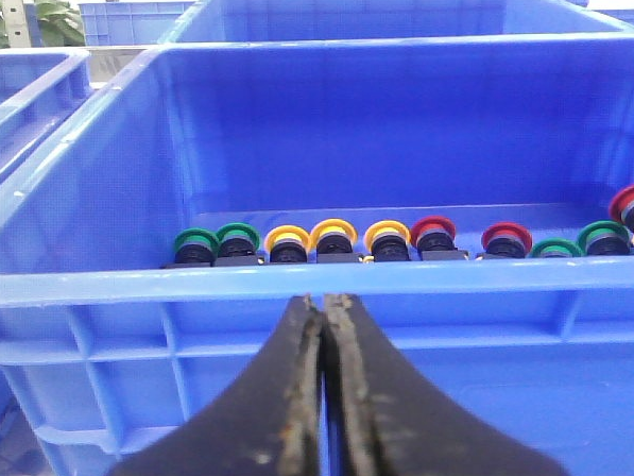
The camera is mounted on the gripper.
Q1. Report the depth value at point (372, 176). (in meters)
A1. 0.482 meters.

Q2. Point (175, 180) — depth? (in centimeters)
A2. That's 44.6 centimeters.

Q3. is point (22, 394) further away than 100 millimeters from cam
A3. yep

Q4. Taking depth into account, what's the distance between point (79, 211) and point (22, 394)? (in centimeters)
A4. It comes to 10.0 centimeters.

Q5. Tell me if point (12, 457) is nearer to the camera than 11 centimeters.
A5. nope

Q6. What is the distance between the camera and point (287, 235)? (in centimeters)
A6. About 41.1 centimeters.

